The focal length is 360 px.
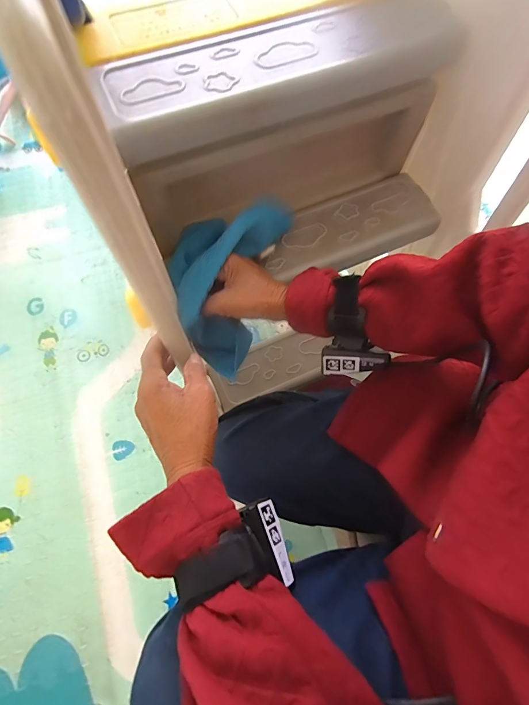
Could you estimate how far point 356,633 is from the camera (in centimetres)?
27.7

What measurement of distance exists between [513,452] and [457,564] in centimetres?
6.6

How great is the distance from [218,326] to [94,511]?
50.3cm

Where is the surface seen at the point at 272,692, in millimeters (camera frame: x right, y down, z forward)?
(5, 185, 196)

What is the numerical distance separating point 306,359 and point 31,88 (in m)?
0.50

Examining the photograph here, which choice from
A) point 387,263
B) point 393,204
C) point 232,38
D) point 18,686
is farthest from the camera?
point 18,686

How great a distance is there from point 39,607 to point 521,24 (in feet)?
3.34

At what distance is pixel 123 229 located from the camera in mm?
209

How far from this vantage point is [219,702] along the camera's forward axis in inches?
7.57

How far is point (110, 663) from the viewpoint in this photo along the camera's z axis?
594 mm

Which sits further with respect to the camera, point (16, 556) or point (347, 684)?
point (16, 556)

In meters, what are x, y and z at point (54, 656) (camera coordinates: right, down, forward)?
(-0.347, 0.504, 0.595)

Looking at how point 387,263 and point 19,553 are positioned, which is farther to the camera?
point 19,553

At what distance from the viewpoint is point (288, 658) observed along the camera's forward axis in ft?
0.66

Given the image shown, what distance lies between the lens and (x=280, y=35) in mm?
351

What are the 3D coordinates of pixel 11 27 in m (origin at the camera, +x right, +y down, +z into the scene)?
(-0.094, -0.120, 0.133)

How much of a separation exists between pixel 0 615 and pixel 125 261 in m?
0.72

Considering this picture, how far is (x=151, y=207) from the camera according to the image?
1.250ft

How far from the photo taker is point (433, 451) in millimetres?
315

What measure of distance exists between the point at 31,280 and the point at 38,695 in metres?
0.78

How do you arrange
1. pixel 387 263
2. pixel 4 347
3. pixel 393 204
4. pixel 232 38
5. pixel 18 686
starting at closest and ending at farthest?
pixel 387 263
pixel 232 38
pixel 393 204
pixel 18 686
pixel 4 347

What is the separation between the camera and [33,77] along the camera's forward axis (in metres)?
0.14

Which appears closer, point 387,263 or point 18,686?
point 387,263
